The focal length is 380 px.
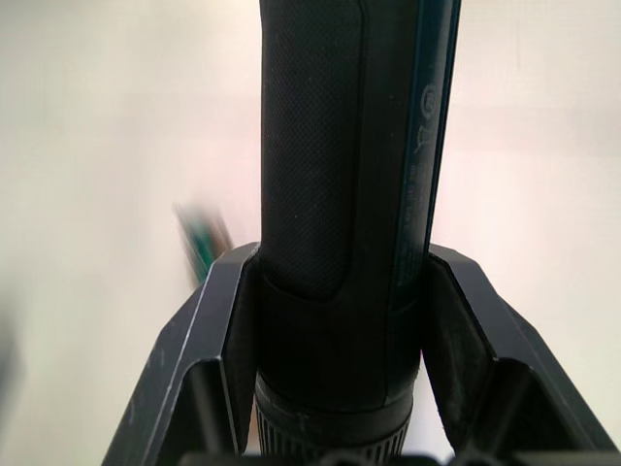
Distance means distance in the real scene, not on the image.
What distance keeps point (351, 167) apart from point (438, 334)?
1.48 inches

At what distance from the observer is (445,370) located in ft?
0.23

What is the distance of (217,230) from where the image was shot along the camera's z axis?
242mm

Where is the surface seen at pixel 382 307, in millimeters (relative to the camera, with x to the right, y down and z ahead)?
(14, 14, 71)

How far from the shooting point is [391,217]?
6.8cm

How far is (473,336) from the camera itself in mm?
62

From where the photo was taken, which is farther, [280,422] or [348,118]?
[280,422]

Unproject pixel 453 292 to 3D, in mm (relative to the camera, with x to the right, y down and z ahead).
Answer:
(26, 11, 69)

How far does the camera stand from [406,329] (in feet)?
0.25

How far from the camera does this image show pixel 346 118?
0.208ft

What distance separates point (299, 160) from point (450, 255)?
1.48 inches

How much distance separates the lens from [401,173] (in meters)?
0.07

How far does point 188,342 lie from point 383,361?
0.04 m

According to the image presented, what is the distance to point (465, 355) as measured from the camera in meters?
0.06

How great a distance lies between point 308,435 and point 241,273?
0.126 feet

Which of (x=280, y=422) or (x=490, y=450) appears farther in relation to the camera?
(x=280, y=422)

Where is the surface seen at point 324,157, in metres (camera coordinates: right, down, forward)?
(0.002, -0.012, 0.065)

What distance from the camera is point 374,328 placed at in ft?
0.24

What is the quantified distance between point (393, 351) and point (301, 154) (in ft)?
0.14

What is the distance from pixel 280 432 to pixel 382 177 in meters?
0.06
